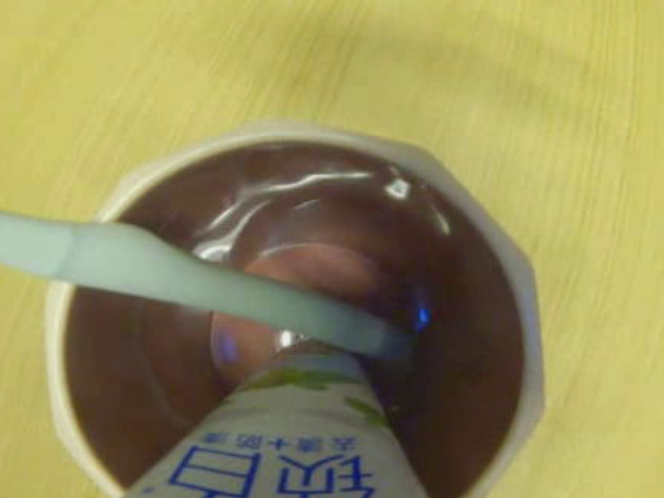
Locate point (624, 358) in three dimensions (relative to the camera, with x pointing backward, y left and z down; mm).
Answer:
(-165, -110, 45)

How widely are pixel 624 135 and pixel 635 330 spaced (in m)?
0.090

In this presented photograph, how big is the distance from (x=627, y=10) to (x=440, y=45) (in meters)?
0.111

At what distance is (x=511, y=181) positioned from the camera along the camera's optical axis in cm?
18.1

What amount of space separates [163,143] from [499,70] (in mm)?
138

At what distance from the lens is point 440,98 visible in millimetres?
188

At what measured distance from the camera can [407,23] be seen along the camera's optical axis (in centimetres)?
19.6

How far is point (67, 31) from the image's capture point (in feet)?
0.645

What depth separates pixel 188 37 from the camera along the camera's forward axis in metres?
0.194

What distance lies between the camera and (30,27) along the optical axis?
198 mm

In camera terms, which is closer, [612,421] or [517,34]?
[612,421]

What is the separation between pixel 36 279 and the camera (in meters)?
0.173

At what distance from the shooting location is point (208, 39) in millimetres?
194

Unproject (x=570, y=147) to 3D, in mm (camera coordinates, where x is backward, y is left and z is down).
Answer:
(-183, -94, -46)

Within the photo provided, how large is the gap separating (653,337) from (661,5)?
0.195 metres

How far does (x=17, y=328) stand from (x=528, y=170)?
20.7 cm

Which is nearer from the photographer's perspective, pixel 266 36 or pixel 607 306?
pixel 607 306

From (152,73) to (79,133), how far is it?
0.135 ft

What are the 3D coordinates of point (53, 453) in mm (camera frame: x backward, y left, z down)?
(-157, 105, 87)

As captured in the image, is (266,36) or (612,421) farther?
(266,36)

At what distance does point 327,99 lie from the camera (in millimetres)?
189
